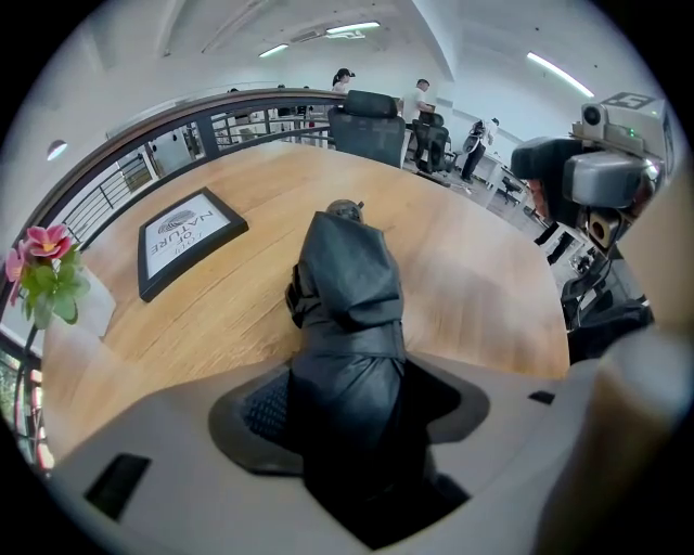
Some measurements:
(1) how far is the umbrella near (347, 283) from point (218, 371) in real life
Measure in centimeters. Just the number.
Solution: 11.9
(2) What's the depth to the umbrella near (347, 283), in centimeters? Just the number.
Solution: 9.1
(3) i need the depth for point (333, 331)
Measure in centimeters. Just the number.
Solution: 9.1
(4) More than 80 centimetres between the camera and point (322, 165)? Write 1 for yes and 0 for no.
Solution: 0
(5) How much distance separates the camera from point (374, 152), in centimeters? Just the number.
Solution: 89.7
(6) which of point (344, 295) and point (491, 281) does the camera see from farther away
Solution: point (491, 281)
(7) what depth is point (424, 360) at
Measure in centimeters. Just the number.
Solution: 9.1
